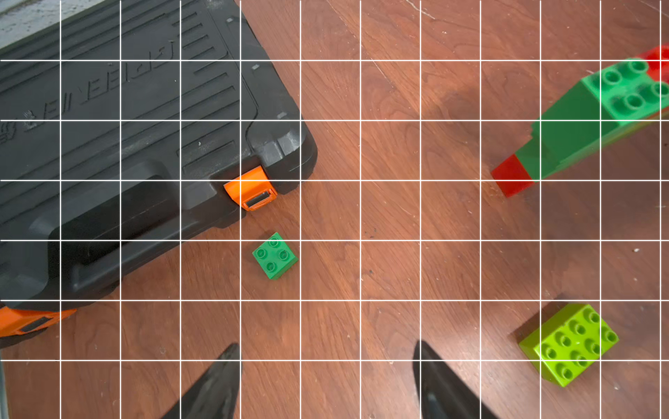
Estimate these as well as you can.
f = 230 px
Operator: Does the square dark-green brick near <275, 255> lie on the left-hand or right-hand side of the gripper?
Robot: left
